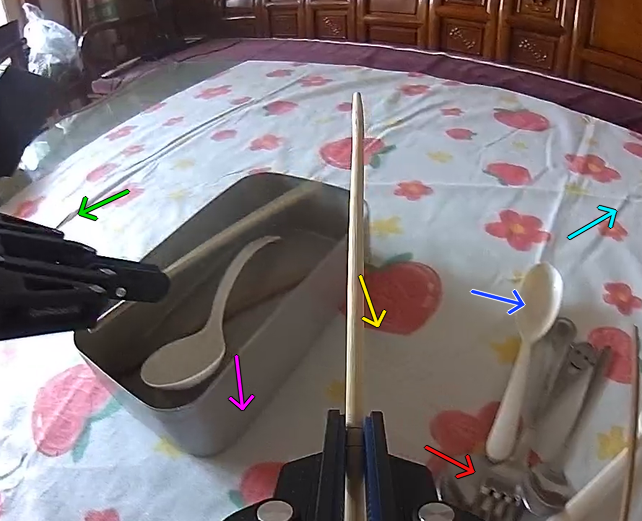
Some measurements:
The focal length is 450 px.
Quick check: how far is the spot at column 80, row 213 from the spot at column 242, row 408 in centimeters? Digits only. 37.5
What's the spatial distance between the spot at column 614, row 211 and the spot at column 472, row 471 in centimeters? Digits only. 31.9
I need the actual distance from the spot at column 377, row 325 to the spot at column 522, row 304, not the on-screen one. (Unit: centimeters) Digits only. 10.4
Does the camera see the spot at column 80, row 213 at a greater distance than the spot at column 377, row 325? Yep
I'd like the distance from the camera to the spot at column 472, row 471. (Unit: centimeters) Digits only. 20.4
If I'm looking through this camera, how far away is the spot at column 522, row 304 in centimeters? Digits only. 28.9
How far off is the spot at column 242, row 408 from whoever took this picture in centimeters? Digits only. 23.6
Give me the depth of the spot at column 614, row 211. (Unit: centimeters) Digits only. 37.4
